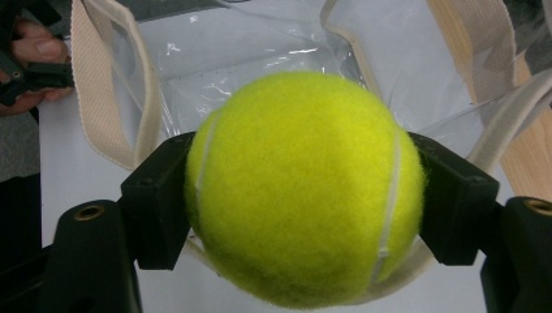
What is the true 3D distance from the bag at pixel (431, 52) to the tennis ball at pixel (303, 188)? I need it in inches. ~13.7 inches.
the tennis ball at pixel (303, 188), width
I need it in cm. ~6.3 centimetres.
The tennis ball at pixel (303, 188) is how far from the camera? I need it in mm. ~65 millimetres.
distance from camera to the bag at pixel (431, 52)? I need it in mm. ~335 millimetres.
